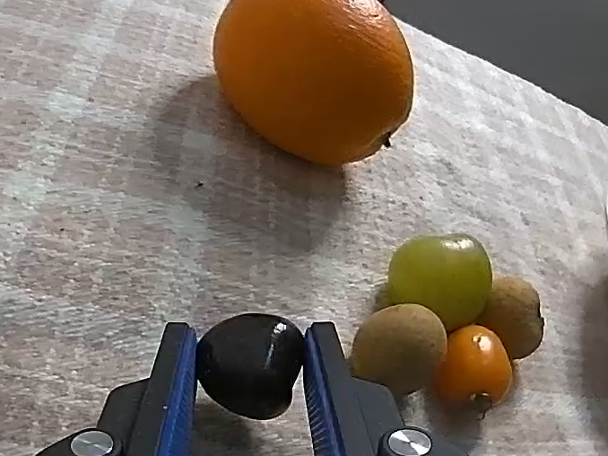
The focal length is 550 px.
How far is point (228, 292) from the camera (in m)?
0.151
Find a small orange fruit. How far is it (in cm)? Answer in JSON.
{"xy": [476, 364], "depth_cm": 14.3}
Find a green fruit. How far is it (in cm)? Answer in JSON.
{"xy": [440, 277], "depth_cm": 15.9}
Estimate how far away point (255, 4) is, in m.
0.176
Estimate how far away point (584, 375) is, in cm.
18.0
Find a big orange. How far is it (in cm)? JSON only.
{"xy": [314, 63], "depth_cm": 16.8}
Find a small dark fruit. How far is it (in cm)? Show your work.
Pixel: (248, 377)
Edges: (231, 412), (264, 313)
Apparent span = sqrt((264 - 231)**2 + (412 - 313)**2) = 104 px
Actual span ~ 2.3 cm
Distance = focal length * actual span / apparent span = 550 * 2.3 / 104 = 12.2 cm
